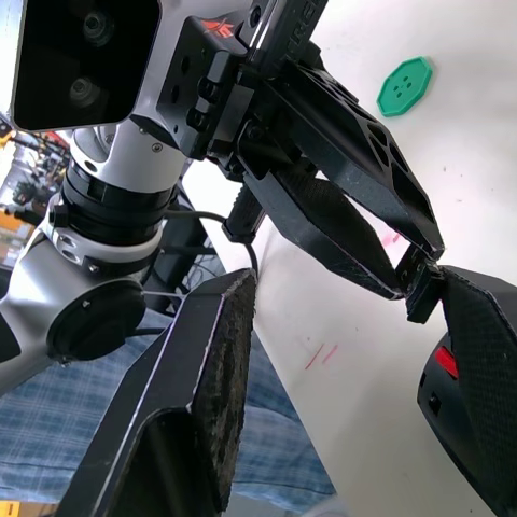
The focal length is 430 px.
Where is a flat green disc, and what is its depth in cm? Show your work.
Pixel: (403, 85)
Edges: (380, 110), (429, 62)
Size in pixels = √((429 - 380)² + (110 - 62)²) = 69 px
True size ≈ 4.7 cm
Depth = focal length · true size / size in pixels = 430 · 4.7 / 69 = 29.3 cm
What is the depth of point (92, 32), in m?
0.106
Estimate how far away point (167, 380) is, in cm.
6.0
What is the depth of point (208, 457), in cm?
6.2
